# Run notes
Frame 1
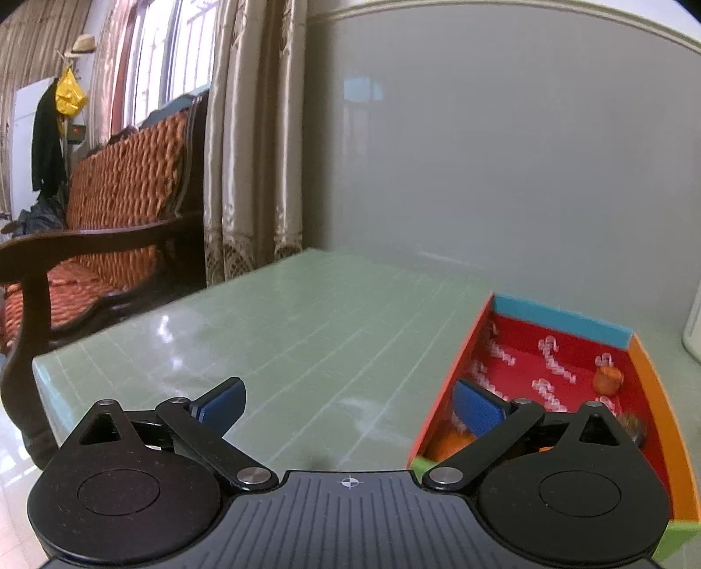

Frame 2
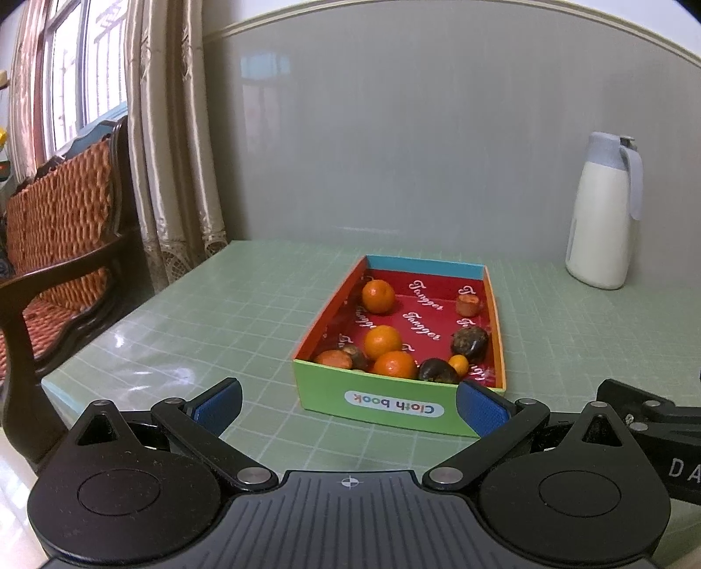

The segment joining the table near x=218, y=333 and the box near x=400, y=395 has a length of 24.8 centimeters.
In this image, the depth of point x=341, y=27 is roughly 46.6 centimeters.
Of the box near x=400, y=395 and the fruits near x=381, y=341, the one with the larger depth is the fruits.
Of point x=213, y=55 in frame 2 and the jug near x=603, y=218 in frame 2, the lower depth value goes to the jug near x=603, y=218 in frame 2.
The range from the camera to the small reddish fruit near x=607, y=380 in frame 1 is 22.1 centimeters.
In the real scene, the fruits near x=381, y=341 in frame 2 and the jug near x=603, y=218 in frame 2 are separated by 40.9 centimeters, point to point.
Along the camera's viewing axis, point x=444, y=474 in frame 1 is 6.1 centimeters out.
